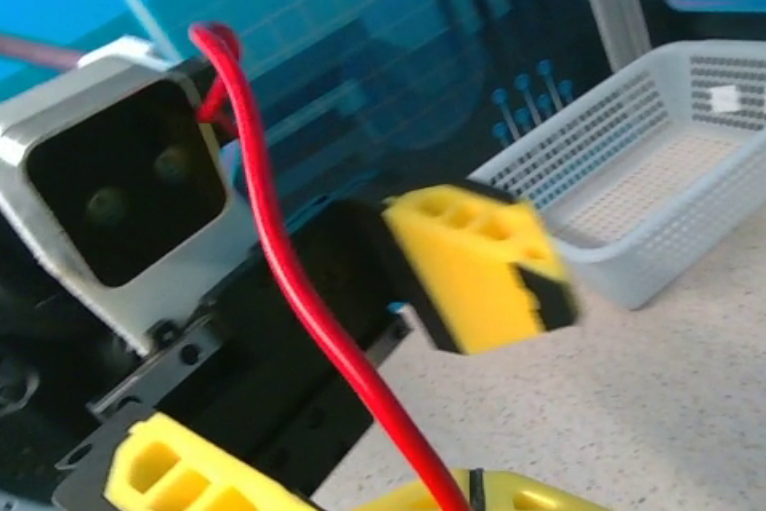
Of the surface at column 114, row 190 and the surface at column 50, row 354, the surface at column 50, row 354 is lower.
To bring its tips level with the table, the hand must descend thirty-three centimetres.
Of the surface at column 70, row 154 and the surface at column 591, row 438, the surface at column 70, row 154 is higher.
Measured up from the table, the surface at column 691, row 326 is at zero centimetres.
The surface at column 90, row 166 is thirty-eight centimetres above the table.
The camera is forty centimetres above the table.
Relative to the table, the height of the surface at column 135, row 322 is thirty-four centimetres.
